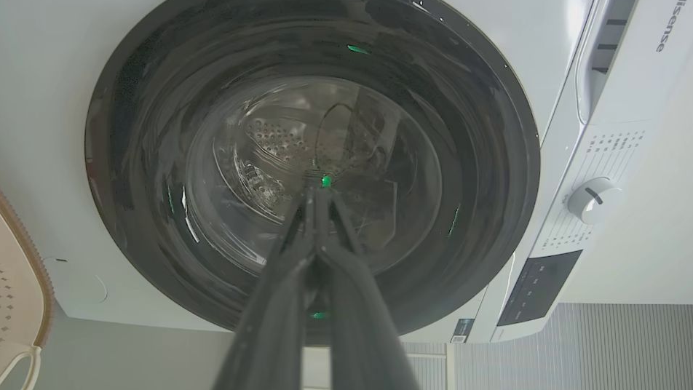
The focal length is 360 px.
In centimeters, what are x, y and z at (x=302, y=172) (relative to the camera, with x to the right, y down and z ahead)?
(-5.9, -3.0, 47.5)

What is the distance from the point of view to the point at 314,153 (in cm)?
46.0

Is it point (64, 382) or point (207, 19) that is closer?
point (207, 19)

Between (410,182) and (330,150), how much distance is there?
0.11 m

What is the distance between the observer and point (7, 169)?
429 mm

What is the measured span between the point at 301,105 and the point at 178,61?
14.1 cm

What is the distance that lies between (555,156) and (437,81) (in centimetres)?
21.1

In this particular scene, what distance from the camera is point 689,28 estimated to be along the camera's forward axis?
1.209ft

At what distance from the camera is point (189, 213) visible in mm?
442

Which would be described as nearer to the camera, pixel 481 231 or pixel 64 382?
pixel 481 231

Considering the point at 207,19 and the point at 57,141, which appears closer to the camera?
the point at 207,19

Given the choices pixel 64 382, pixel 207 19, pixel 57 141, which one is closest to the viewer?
pixel 207 19

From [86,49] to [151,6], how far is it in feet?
0.30

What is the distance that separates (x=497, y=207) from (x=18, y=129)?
0.58 m

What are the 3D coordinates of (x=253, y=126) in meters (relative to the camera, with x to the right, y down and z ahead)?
(-0.113, -0.083, 0.424)

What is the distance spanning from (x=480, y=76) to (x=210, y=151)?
0.991 ft

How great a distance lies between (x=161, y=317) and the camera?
58.5 centimetres

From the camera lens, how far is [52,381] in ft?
1.92

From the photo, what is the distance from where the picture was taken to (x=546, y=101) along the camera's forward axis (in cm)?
40.2

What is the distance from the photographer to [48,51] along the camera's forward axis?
0.34 m

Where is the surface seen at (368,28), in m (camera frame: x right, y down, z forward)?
(0.019, -0.145, 0.302)

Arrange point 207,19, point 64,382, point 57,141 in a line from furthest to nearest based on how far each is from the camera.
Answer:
point 64,382, point 57,141, point 207,19

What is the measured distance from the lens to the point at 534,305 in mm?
615
